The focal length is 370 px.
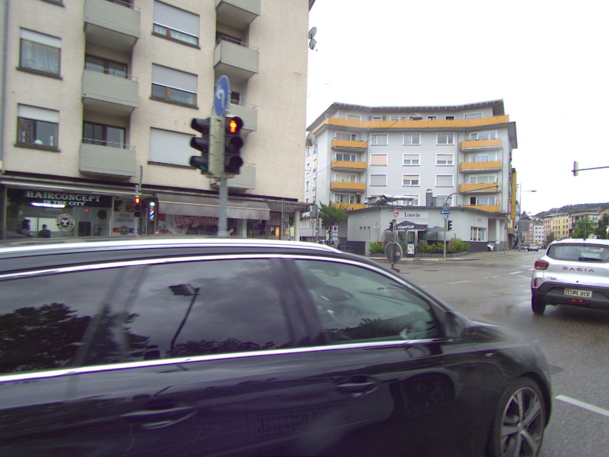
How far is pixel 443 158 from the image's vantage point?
2069 inches

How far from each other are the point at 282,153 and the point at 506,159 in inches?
1792

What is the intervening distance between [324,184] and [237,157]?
154ft

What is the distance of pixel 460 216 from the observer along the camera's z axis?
36.3 meters

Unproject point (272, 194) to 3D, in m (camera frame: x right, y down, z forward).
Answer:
(-1.80, -1.87, 21.25)

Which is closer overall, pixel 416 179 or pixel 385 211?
pixel 385 211

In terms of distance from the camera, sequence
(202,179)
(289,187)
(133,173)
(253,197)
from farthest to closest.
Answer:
(289,187), (253,197), (202,179), (133,173)

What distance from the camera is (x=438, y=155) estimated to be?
173 feet

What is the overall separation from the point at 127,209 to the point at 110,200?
7.06 ft

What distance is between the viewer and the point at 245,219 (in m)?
21.4

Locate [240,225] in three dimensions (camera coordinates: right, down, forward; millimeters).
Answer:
(-3446, -158, 20082)

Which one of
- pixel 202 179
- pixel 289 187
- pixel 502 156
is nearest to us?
pixel 202 179

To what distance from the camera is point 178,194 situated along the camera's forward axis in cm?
1749

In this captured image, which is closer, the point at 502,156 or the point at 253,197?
the point at 253,197

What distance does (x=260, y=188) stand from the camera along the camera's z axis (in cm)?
2046

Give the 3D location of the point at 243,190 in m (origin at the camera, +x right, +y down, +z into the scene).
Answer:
(-3.24, -1.96, 19.91)

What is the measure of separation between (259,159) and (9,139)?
10.8 m

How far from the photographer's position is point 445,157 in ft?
173

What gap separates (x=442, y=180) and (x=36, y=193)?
48.3 meters

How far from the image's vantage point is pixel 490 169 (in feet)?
166

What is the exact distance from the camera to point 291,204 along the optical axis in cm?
2171

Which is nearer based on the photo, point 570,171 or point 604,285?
point 604,285

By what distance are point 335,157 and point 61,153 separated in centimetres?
3938
